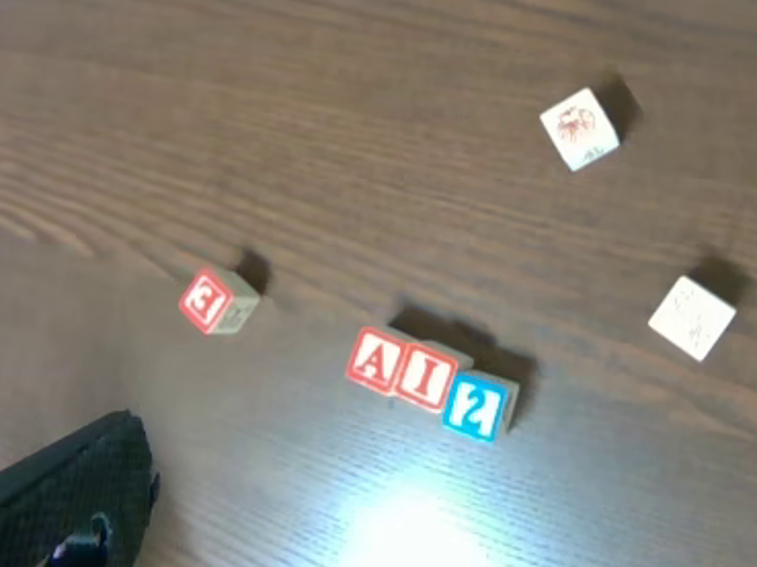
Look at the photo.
State the lateral offset of the white block at pixel (690, 319) with respect to the gripper tips. Right 108 mm.
Estimate the left/right move needed to align the gripper with the blue-lettered block at pixel (481, 403). Right 8 mm.
tcp to the white block at pixel (690, 319) along the approach axis, how far 199 mm.
Depth reading at the blue-lettered block at pixel (481, 403)? 344 mm.
